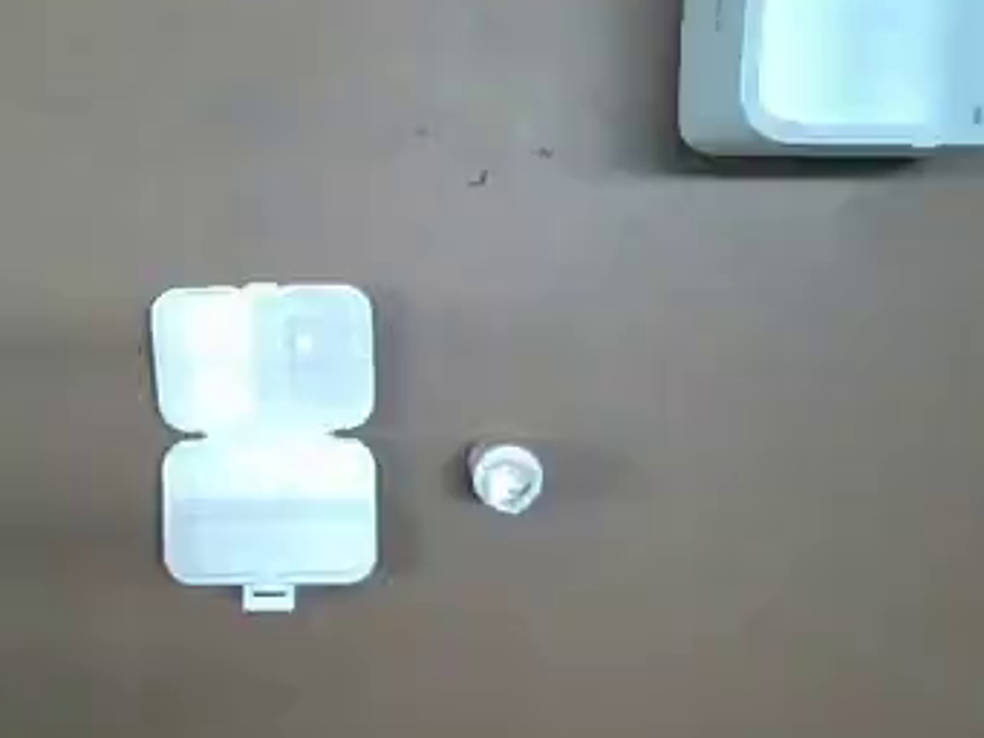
Moving the bottle toward the open pill box seen at (x=261, y=439): is that a move to the left or to the right in this view?
Answer: left
is the bottle too wide for a gripper opening of 3 inches? Answer yes or no.
Answer: no
